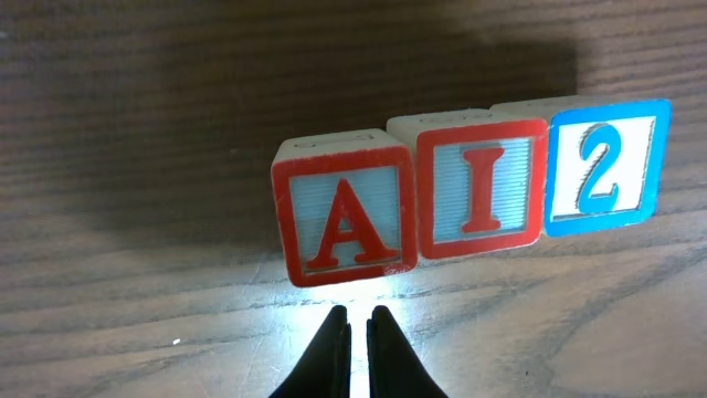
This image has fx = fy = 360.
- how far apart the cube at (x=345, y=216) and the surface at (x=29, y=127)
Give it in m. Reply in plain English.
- The straight-line distance between the cube at (x=345, y=216) and the surface at (x=29, y=127) is 0.086 m.
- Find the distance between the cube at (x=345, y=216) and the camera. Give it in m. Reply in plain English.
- In this image, the depth of the cube at (x=345, y=216) is roughly 0.077 m.
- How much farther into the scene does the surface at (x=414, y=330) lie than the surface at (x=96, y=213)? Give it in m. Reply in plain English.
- The additional distance from the camera to the surface at (x=414, y=330), beyond the surface at (x=96, y=213), is 0.026 m.
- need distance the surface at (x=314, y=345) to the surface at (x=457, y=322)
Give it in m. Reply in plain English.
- Going straight from the surface at (x=314, y=345) to the surface at (x=457, y=322) covers 0.071 m.
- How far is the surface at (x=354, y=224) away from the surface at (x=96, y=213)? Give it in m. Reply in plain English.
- The surface at (x=354, y=224) and the surface at (x=96, y=213) sit about 0.076 m from each other.
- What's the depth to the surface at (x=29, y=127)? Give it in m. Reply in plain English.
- The range from the camera to the surface at (x=29, y=127) is 0.091 m.
